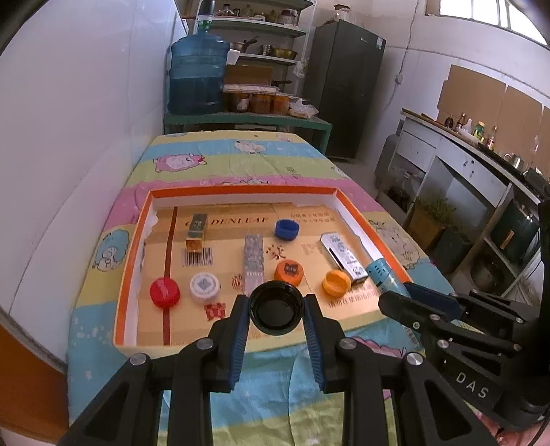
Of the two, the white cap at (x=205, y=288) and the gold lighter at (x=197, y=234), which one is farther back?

The gold lighter

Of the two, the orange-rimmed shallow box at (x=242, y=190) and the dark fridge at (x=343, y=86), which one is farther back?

The dark fridge

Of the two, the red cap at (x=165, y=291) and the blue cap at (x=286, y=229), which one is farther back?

The blue cap

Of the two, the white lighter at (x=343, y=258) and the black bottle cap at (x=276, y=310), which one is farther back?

The white lighter

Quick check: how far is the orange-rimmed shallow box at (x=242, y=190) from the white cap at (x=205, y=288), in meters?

~0.17 meters

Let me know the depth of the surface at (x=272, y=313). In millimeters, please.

~117 millimeters

